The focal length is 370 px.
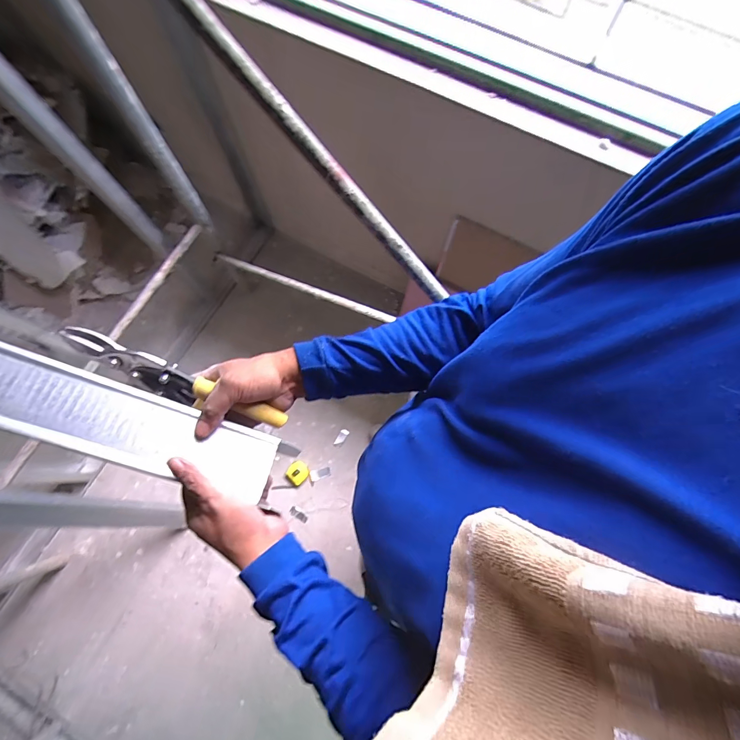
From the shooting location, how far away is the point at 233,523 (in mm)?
350

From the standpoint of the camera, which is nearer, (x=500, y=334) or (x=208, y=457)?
(x=500, y=334)

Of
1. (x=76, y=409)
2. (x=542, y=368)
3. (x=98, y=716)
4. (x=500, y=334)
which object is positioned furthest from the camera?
(x=98, y=716)

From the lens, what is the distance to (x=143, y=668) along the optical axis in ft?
3.92

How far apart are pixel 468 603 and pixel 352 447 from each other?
116.7 centimetres

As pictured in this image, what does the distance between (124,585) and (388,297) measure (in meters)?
1.36

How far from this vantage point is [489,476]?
9.61 inches

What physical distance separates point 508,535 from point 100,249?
5.413 ft

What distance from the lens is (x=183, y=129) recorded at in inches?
48.71

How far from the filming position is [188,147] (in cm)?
131.4

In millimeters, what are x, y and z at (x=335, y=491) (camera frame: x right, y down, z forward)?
(-122, 425, 1304)

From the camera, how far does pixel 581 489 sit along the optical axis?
0.18m

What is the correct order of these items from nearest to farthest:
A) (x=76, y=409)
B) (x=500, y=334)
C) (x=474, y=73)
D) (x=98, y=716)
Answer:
1. (x=500, y=334)
2. (x=76, y=409)
3. (x=474, y=73)
4. (x=98, y=716)

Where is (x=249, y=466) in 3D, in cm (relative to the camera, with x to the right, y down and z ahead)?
(-12.9, 10.3, 39.7)

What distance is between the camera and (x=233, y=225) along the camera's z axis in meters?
1.45

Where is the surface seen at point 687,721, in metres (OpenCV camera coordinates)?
(0.098, 0.109, 0.115)

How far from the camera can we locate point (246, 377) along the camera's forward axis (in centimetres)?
39.0

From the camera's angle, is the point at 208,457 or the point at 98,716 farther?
the point at 98,716

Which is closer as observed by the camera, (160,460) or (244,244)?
(160,460)

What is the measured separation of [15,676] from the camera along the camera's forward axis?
1.15 m

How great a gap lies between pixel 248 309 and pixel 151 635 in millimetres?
1157

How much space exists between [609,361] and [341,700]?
1.070 feet

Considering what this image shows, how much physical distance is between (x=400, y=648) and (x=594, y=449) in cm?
26.7
